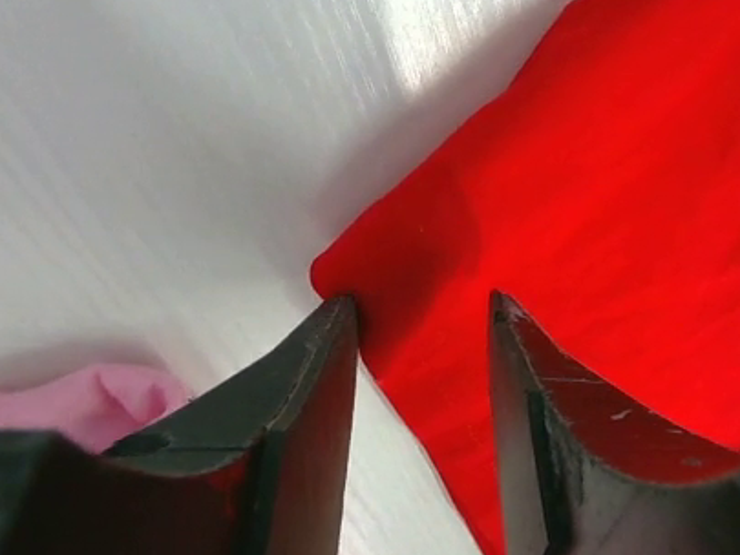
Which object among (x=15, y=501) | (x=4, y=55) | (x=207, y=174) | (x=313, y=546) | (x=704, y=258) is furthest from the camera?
(x=704, y=258)

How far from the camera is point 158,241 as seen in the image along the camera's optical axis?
0.492 ft

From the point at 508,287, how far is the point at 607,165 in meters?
0.039

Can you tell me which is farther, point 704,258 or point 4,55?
point 704,258

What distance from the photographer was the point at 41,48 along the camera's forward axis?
0.123 metres

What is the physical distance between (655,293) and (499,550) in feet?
0.360

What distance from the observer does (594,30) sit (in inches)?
5.54

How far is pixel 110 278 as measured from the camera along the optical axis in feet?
0.501

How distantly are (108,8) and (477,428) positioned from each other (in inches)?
5.68

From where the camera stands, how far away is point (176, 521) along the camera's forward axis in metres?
0.051

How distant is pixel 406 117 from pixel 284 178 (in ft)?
0.092

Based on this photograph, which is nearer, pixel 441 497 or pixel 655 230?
pixel 655 230

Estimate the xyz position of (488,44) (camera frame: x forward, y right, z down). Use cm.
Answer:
(13.9, 2.4, -4.7)

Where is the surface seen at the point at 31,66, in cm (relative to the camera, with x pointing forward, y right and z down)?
(12.4, -5.8, -3.7)

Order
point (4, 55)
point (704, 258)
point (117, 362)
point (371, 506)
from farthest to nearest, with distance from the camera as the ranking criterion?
1. point (371, 506)
2. point (704, 258)
3. point (117, 362)
4. point (4, 55)

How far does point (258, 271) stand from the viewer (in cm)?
16.0

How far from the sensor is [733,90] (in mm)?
157

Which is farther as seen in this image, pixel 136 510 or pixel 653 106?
pixel 653 106

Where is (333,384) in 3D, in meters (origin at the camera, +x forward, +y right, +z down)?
(0.102, -0.005, 0.015)

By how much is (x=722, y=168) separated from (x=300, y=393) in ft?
0.427

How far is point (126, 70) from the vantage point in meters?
0.128

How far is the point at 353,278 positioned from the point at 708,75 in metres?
0.093

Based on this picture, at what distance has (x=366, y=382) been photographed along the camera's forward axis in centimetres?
18.8
